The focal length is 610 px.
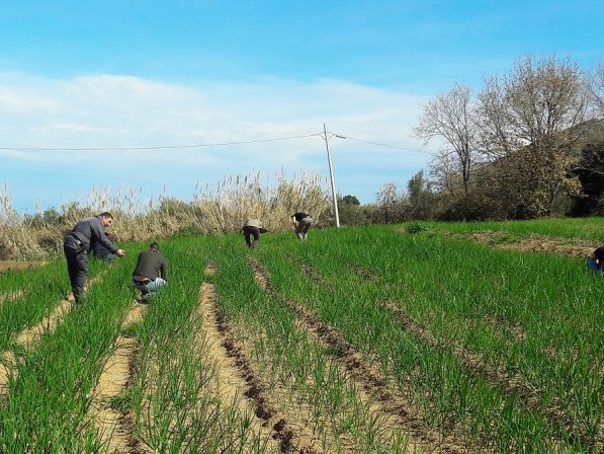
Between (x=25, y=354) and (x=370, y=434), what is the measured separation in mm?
3164

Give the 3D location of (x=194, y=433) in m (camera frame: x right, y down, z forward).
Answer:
(-0.65, 1.24, 3.62)

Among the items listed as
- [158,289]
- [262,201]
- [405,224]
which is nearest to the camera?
[158,289]

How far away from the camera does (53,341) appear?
576 centimetres

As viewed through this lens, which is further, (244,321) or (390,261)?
(390,261)

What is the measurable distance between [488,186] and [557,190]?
3.33 meters

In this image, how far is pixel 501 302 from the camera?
295 inches

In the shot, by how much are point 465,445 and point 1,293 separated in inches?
365

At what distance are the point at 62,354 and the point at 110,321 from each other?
1680 mm

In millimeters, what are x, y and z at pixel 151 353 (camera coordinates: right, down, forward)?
(-1446, 1208, 5749)

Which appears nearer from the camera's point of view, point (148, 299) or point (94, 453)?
point (94, 453)

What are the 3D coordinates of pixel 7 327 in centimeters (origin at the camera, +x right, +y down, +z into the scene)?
(-314, 107, 632)

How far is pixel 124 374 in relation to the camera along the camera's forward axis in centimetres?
552

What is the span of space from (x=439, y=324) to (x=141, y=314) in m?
4.10

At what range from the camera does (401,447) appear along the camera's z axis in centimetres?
391

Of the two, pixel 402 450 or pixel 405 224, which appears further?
pixel 405 224

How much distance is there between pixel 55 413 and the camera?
3.69 metres

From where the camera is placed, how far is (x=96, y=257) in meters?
14.9

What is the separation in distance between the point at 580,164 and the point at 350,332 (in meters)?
29.0

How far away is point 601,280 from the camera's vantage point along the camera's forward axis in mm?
8482

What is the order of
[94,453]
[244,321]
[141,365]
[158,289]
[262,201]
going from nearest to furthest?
1. [94,453]
2. [141,365]
3. [244,321]
4. [158,289]
5. [262,201]

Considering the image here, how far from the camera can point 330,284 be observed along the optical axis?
10.1 m

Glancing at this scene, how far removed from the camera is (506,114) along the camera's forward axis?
104ft
